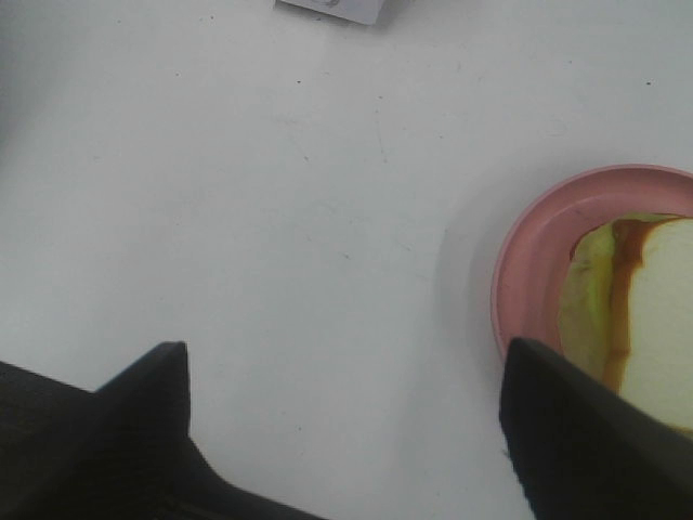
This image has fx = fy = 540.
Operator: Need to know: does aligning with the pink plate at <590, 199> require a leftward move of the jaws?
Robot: No
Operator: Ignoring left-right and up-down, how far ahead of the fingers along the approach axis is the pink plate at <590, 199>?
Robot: 0.260 m
